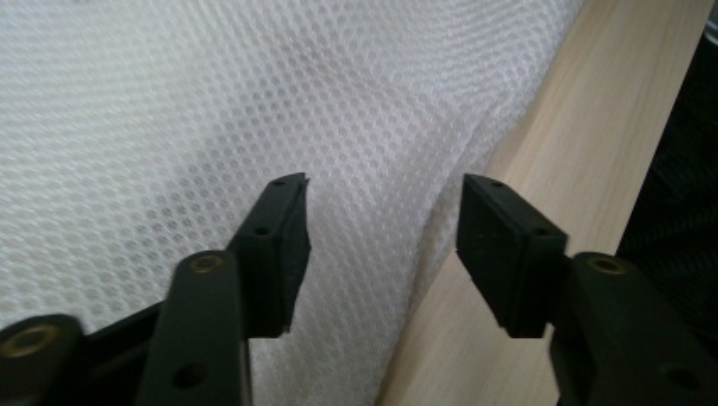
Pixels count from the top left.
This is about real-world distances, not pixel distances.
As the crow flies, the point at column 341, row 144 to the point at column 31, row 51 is 11.1 cm.
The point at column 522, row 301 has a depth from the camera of 7.7 cm.
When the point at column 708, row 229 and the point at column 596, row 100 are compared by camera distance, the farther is the point at column 708, row 229.
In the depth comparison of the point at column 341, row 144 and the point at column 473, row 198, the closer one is the point at column 473, row 198.
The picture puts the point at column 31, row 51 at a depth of 12.5 cm.
